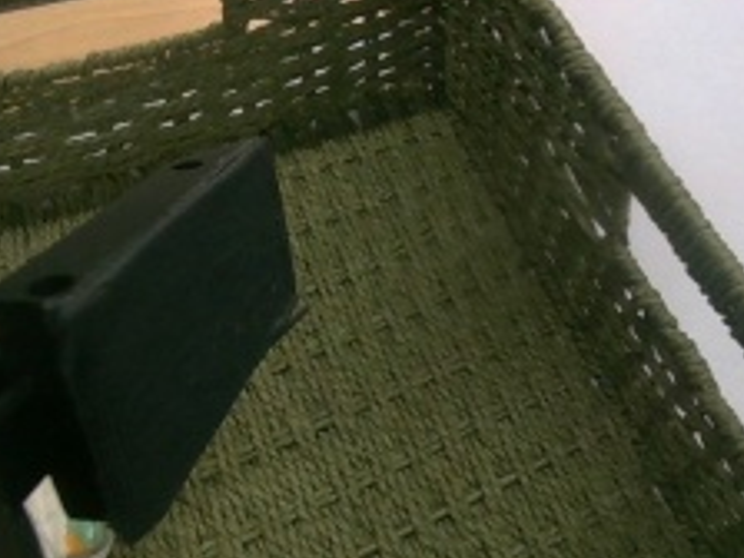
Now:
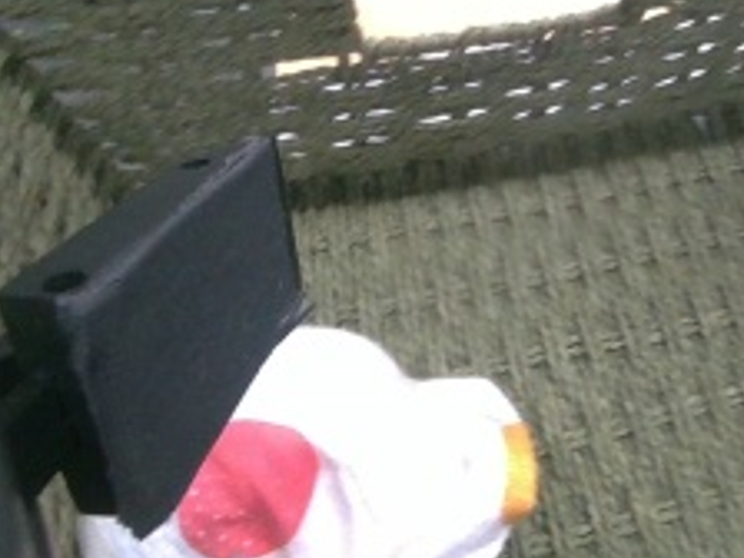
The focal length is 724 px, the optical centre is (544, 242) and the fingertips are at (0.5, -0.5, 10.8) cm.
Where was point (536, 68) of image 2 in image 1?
[162, 81]
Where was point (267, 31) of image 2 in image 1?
out of view
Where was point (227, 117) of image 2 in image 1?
out of view
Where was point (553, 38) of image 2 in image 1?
[172, 55]
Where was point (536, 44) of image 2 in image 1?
[159, 62]
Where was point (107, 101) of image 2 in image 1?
out of view
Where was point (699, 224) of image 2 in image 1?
[348, 194]
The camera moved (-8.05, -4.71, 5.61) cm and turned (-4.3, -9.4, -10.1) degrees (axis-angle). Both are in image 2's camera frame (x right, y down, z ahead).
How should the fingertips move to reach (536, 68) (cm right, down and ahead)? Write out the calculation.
In image 1: (162, 81)
Lens distortion: small
With the camera's turn undone = (162, 81) rotated by (4.3, 9.4, 10.1) degrees = (332, -16)
Disparity in x = 332 - 536 = -204 px
Pixels from centre = 332 - 544 = -212 px
Depth = (focal length * move right - pixels from centre * move ahead) / disparity = (724 * (-8.05) - (-212) * 5.61) / (-204) = (-5828.2 - (-1189.32)) / (-204) = -4638.88 / (-204) = 22.7 cm
Right of the camera = (x - centre x) * depth / focal length = (536 - 544) * 22.7 / 724 = -0.3 cm
Down from the camera = (y - centre y) * depth / focal length = (68 - 242) * 22.7 / 724 = -5.5 cm
Offset = (right, down, depth) - fingertips = (-0.3, -5.5, 22.7) - (0.5, -0.5, 10.8) = (-0.8, -5.0, 11.9) cm
Between the fingers? no
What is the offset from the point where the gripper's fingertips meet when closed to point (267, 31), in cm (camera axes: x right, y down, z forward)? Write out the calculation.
In image 1: out of view, so can't triangulate
Depth by eye ~ 19.6 cm
Right of the camera = (x - centre x) * depth / focal length = (267 - 544) * 19.6 / 724 = -7.5 cm
Down from the camera = (y - centre y) * depth / focal length = (31 - 242) * 19.6 / 724 = -5.7 cm
Offset = (right, down, depth) - fingertips = (-7.5, -5.7, 19.6) - (0.5, -0.5, 10.8) = (-8.0, -5.2, 8.8) cm
Between the fingers? no
